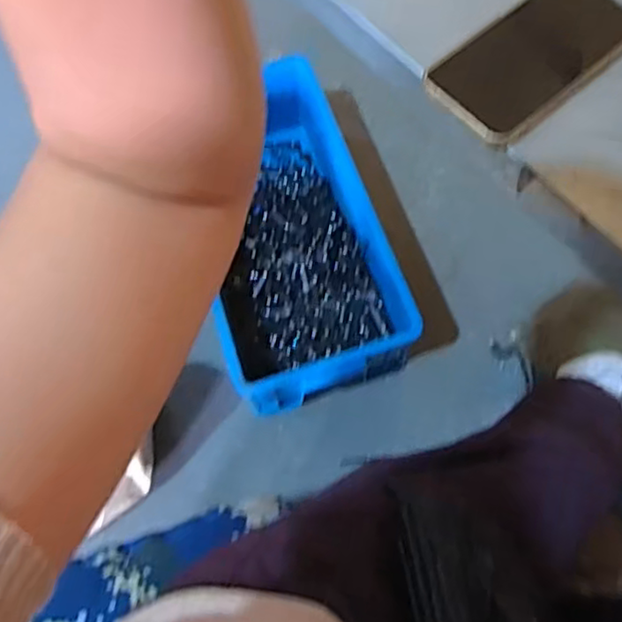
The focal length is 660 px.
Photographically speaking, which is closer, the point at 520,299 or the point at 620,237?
the point at 620,237

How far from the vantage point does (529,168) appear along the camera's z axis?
0.405 metres

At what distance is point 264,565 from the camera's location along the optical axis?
53.1cm

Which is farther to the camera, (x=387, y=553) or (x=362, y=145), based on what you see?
(x=362, y=145)

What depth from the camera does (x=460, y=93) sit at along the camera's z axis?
0.408 metres

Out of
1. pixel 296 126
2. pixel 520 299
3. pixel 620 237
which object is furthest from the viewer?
pixel 296 126

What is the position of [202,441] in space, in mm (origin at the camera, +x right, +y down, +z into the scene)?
(-185, 219, 1161)

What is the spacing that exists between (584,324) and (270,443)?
0.576 meters

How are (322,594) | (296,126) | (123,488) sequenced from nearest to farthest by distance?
(322,594)
(123,488)
(296,126)

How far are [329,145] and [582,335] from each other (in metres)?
0.555

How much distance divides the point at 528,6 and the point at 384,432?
86.8 centimetres

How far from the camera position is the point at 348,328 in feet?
3.702

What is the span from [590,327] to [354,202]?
0.458 metres

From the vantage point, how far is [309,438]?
3.847 feet

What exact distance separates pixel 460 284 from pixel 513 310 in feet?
0.350

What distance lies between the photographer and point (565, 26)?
16.89 inches

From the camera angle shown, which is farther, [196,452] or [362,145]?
[362,145]

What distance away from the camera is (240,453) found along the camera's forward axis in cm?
114.9

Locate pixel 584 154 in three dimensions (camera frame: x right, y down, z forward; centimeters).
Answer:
(17.1, -9.8, 40.5)

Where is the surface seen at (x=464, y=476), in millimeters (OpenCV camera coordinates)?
(132, 140, 586)

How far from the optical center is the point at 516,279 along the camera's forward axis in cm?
121.1

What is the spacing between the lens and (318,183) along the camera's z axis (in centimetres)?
128.8

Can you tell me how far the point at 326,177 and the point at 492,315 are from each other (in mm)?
409
